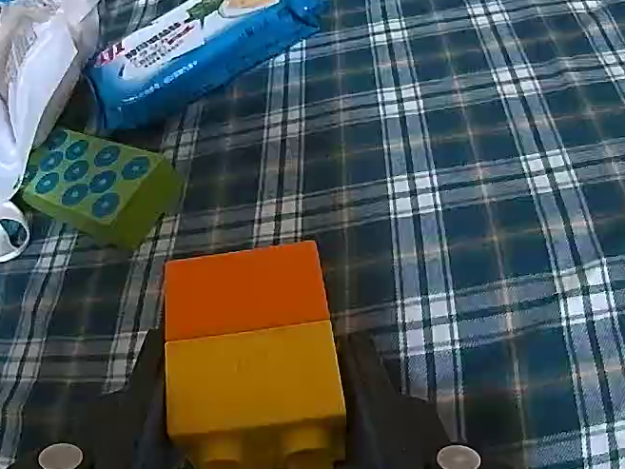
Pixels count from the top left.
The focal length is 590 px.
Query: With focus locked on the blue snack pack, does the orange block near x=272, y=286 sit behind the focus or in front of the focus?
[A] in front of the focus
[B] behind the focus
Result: A
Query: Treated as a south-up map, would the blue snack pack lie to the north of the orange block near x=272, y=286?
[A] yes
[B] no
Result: B
